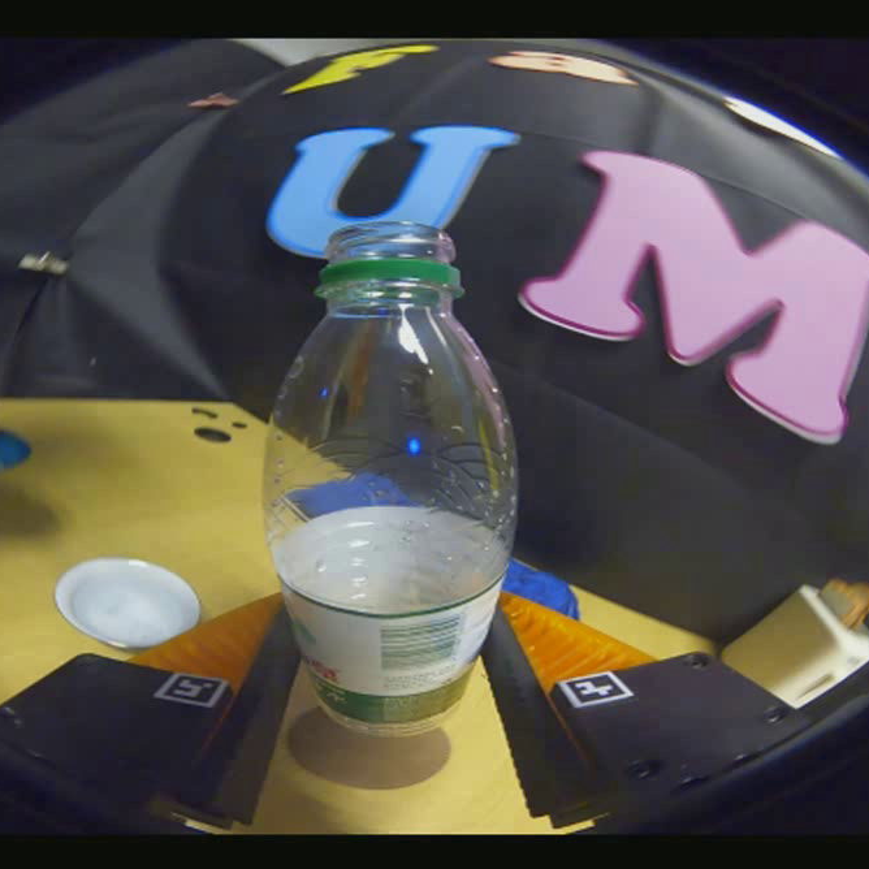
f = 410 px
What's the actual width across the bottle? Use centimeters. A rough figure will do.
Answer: Somewhere near 6 cm.
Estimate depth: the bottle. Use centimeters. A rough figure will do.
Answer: 8 cm, roughly.
